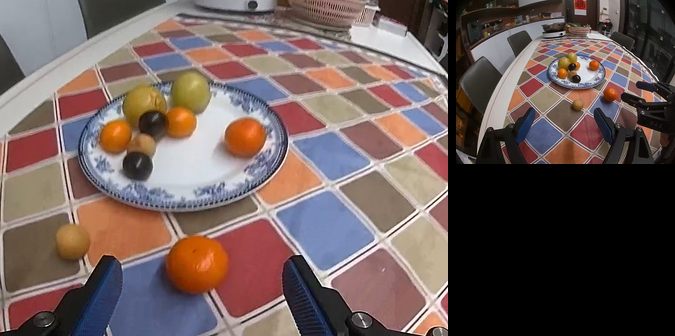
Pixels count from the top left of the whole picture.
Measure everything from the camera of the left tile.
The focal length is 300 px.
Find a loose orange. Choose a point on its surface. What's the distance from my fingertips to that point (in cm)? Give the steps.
Where the fingertips would meet: at (205, 262), depth ≈ 12.9 cm
Loose orange: at (197, 264), depth ≈ 17.7 cm
Ahead = object depth − fingertip depth = 17.7 − 12.9 = 4.8 cm
Right of the fingertips ≈ -0.4 cm
Down from the fingertips ≈ 1.5 cm
Total distance = √(ahead² + right² + down²) = √(4.8² + (-0.4)² + 1.5²) = 5.0 cm
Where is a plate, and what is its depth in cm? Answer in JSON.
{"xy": [222, 195], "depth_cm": 24.1}
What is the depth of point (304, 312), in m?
0.09
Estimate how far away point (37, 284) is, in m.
0.19
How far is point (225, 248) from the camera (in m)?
0.22
